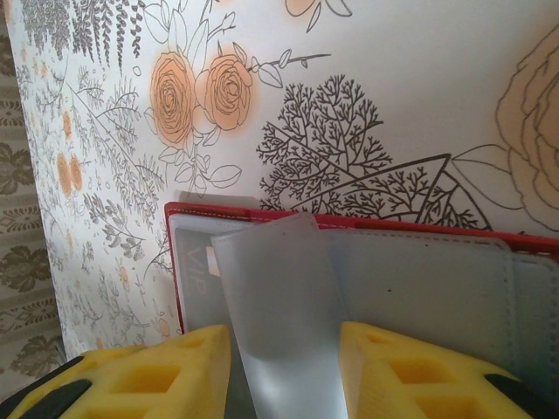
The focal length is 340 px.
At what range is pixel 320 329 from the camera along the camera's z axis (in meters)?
0.096

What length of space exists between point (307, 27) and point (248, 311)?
8.1 cm

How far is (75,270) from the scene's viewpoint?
13.23 inches

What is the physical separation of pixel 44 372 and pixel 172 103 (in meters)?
0.568

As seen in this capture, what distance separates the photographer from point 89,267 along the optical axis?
29.6cm

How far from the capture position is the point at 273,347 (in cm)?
9.9

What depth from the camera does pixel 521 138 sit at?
2.47 inches

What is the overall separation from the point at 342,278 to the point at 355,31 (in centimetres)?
6.3

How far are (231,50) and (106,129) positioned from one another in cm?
13.3

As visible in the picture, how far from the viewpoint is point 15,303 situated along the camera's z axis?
18.76 inches

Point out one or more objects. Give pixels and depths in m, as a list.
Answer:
- translucent plastic sleeve leaf [279, 287]: 0.096 m

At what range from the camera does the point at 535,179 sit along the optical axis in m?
0.062

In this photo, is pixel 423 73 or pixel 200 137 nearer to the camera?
pixel 423 73

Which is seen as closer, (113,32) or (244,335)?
(244,335)

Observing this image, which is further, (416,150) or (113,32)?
(113,32)

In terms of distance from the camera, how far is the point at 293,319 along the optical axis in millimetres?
97

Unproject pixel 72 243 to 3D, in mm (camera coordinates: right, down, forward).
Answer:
(-204, 33, 329)

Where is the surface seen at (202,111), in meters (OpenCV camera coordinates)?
(-0.032, -0.039, 0.134)
